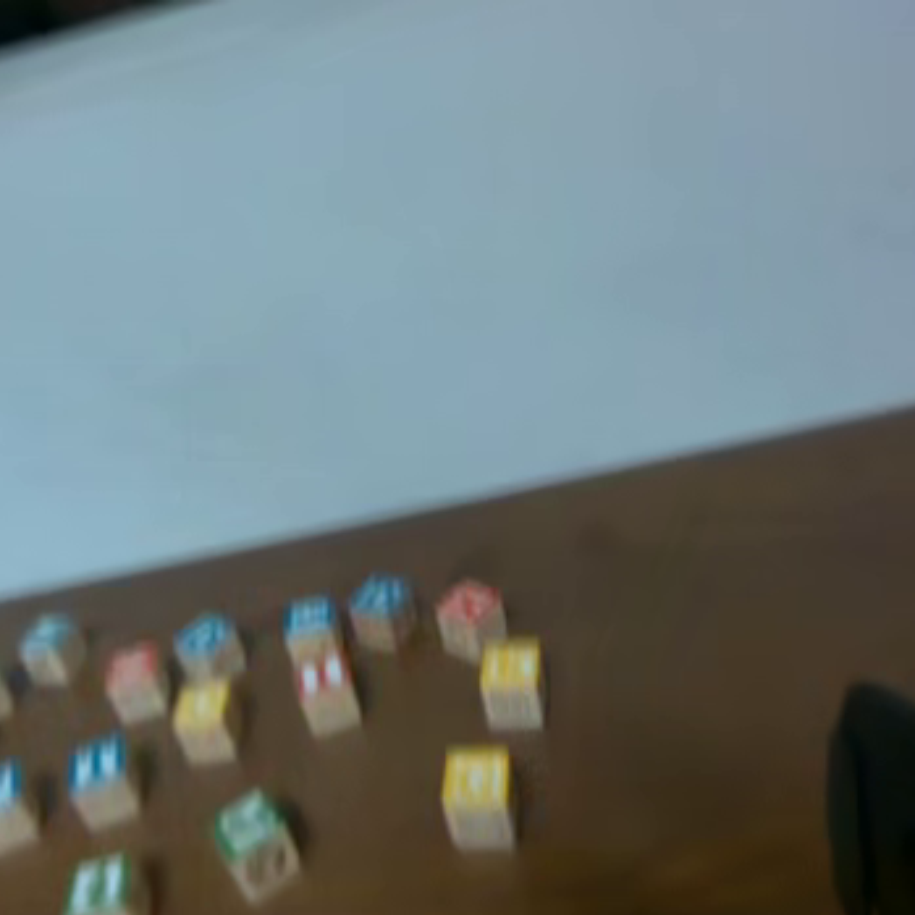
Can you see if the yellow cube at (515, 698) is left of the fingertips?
nope
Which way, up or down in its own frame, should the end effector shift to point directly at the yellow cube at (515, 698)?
down
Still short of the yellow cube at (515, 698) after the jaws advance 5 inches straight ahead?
yep
